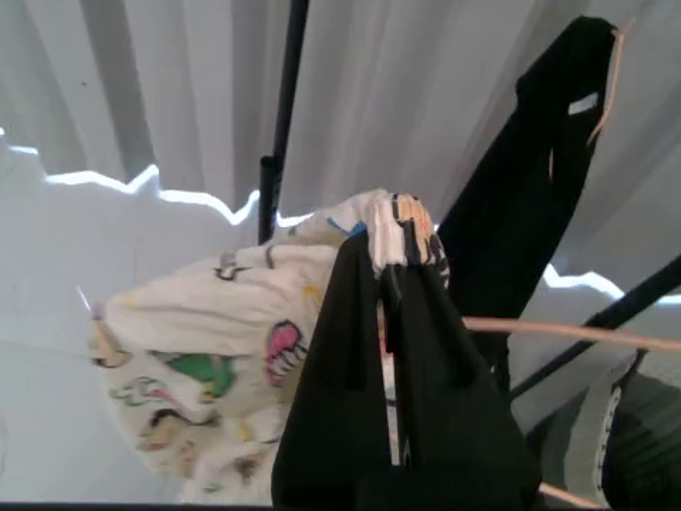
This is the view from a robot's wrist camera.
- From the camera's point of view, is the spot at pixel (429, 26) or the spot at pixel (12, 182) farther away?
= spot at pixel (12, 182)
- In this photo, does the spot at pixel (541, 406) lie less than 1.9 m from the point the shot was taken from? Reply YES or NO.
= YES
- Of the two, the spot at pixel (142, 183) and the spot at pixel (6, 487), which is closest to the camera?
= spot at pixel (6, 487)
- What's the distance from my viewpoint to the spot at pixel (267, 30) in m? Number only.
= 1.060
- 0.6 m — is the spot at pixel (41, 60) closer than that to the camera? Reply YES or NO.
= NO
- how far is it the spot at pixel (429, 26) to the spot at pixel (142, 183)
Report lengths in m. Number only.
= 0.999
